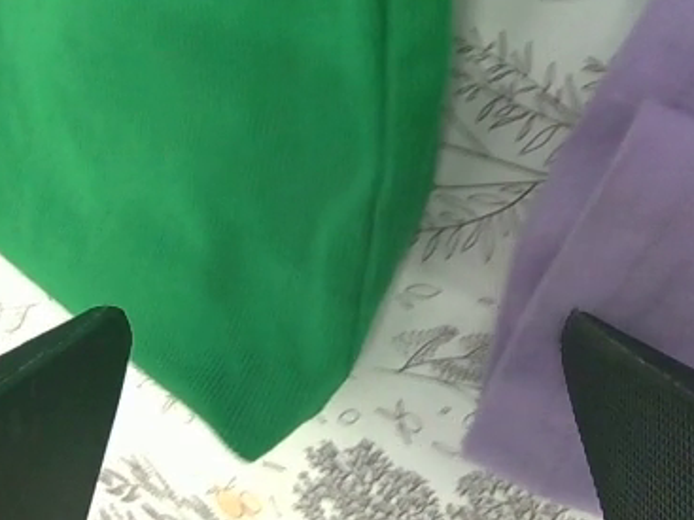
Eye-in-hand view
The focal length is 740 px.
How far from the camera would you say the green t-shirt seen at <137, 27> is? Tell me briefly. Along the camera's viewing axis, the green t-shirt seen at <137, 27> is 17cm out.
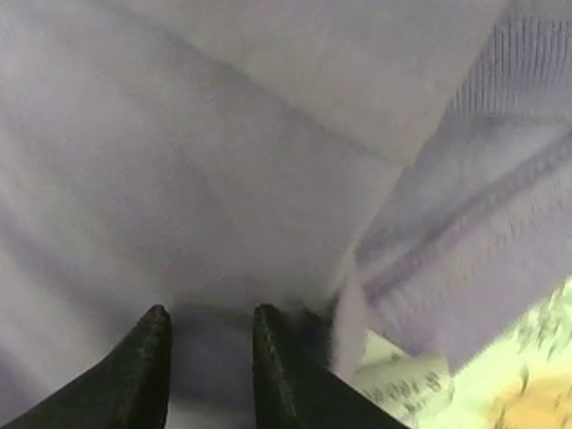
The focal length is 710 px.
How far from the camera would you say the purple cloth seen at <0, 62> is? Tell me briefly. Along the camera's viewing axis, the purple cloth seen at <0, 62> is 13cm out.
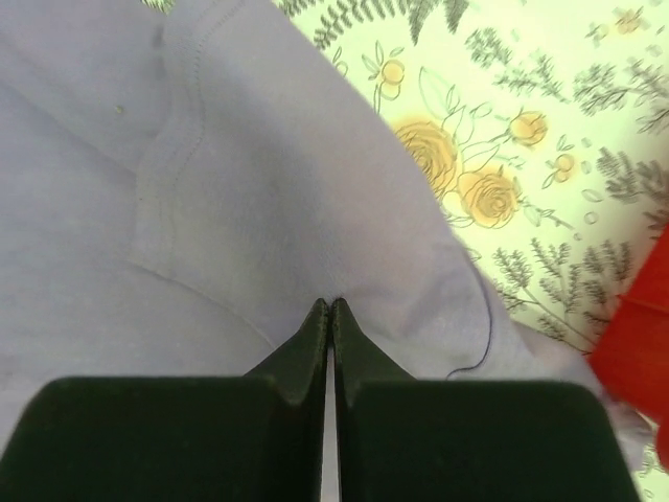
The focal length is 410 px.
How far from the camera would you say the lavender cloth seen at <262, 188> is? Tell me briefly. Along the camera's viewing axis, the lavender cloth seen at <262, 188> is 18cm out.
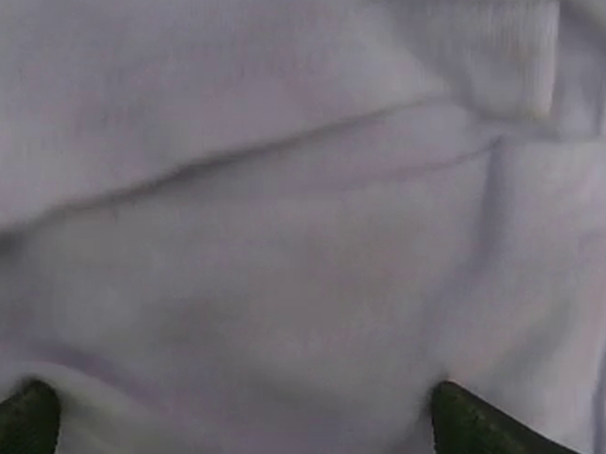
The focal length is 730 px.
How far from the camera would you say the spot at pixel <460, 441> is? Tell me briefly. Along the camera's viewing axis, the spot at pixel <460, 441> is 13cm out.
